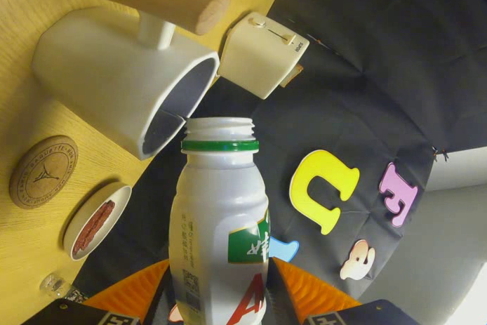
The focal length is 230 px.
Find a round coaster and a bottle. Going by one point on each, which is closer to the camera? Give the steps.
Round coaster: at (46, 164), depth ≈ 16.6 cm
Bottle: at (221, 203), depth ≈ 9.3 cm
Compare the depths: 9.3 < 16.6
Closer to the camera: bottle
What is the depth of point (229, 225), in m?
0.093
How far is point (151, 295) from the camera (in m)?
0.091
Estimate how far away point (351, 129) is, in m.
0.835
